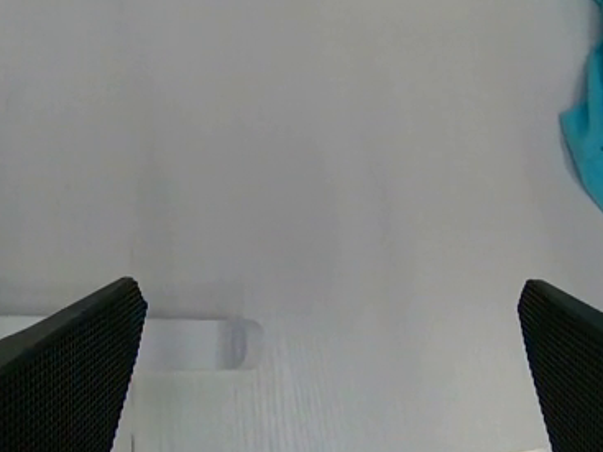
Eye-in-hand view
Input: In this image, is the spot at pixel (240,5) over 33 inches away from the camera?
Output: No.
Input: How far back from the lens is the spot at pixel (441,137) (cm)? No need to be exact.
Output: Roughly 46 centimeters.
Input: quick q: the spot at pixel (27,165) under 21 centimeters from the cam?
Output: No.
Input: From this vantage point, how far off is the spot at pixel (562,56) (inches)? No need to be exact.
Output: Roughly 20 inches.
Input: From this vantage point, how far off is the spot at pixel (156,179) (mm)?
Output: Roughly 408 millimeters.
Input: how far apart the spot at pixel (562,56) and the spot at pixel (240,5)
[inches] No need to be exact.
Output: Roughly 10 inches.
